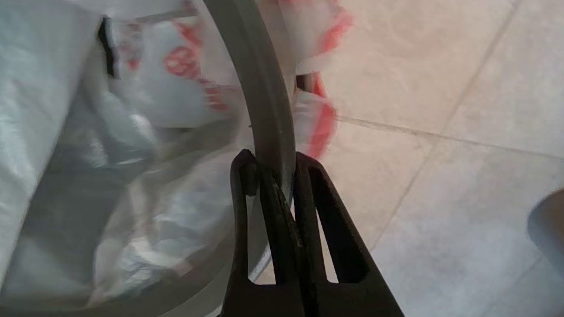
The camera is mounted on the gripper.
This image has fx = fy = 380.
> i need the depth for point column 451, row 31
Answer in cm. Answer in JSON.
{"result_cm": 41.1}
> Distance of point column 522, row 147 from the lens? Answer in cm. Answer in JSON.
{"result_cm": 50.8}
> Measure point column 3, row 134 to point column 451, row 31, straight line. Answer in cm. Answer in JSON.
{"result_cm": 40.5}
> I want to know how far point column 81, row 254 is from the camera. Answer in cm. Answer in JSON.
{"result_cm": 19.8}
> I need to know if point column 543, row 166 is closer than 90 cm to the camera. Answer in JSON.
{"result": true}
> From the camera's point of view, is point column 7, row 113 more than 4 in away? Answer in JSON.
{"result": true}
